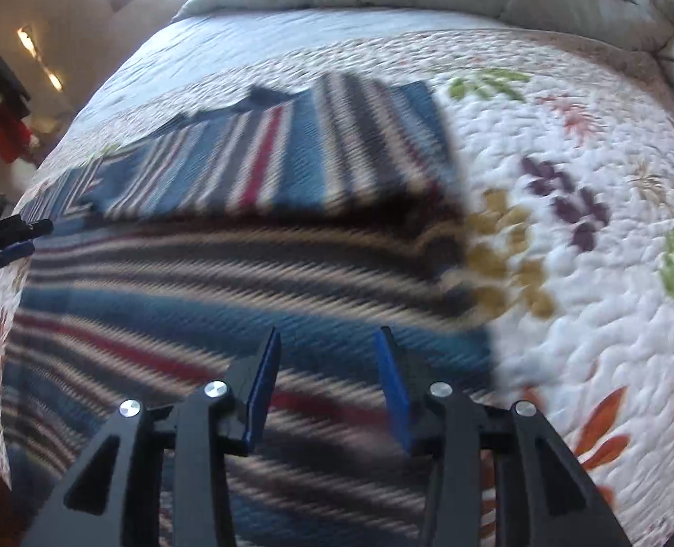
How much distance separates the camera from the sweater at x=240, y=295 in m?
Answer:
approx. 0.168 m
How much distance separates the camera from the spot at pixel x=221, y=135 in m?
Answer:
approx. 0.254 m
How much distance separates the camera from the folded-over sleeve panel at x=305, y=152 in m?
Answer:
approx. 0.205 m
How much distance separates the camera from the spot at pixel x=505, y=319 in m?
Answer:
approx. 0.142 m
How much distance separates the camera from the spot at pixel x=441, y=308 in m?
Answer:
approx. 0.140 m
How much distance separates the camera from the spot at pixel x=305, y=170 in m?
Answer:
approx. 0.194 m
